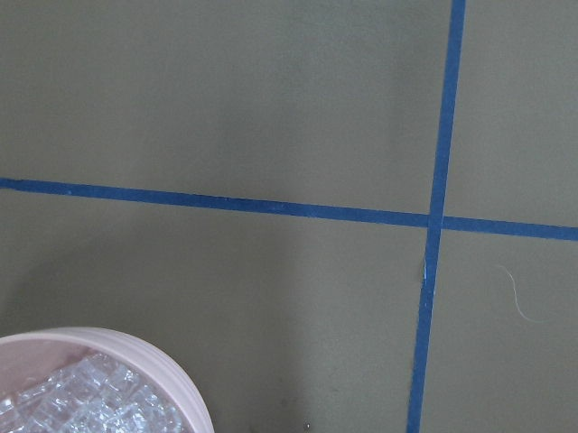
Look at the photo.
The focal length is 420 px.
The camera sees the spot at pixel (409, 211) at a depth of 13 inches.
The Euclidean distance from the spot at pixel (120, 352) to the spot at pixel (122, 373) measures 3 inches.
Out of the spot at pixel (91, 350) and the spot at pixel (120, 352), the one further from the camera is the spot at pixel (91, 350).
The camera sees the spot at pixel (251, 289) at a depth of 13 inches.
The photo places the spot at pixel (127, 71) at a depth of 13 inches.
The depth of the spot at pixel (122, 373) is 12 inches.
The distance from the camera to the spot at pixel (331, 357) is 13 inches.
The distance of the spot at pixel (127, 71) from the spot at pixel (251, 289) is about 8 inches.
